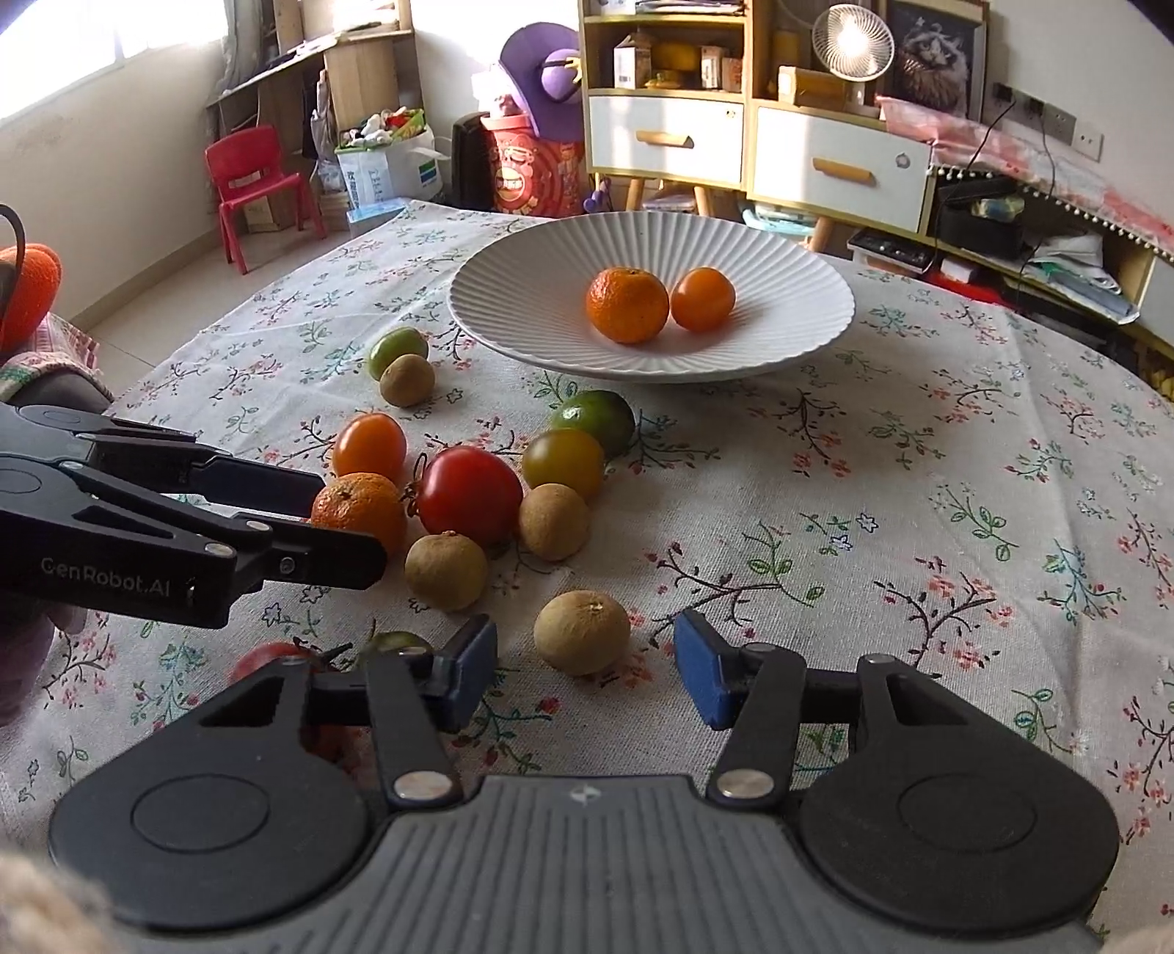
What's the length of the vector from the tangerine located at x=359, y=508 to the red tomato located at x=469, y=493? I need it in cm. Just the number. 3.9
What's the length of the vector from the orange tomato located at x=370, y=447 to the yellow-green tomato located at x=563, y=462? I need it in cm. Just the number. 8.0
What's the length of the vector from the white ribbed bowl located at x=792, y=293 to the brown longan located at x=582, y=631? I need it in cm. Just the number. 22.3
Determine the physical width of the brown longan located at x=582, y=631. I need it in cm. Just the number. 2.7
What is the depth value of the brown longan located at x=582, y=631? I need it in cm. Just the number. 14.5
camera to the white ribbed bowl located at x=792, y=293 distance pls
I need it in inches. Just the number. 10.5
